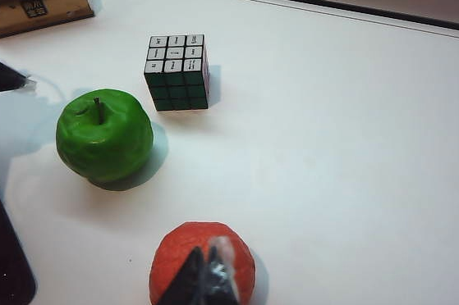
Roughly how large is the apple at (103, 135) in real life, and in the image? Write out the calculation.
Real span ≈ 7.9 cm
Edges: (83, 95), (124, 177)
Span in the image = √((124 − 83)² + (177 − 95)²) = 92 px
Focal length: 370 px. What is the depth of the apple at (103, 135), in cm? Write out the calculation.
Depth = focal length × real span / span in the image = 370 × 7.9 / 92 = 31.8 cm
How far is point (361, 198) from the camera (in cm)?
33.1
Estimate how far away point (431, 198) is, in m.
0.33
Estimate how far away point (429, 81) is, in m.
0.42
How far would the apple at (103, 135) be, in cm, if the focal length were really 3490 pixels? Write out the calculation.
Depth = focal length × real span / span in the image = 3490 × 7.9 / 92 = 299.7 cm
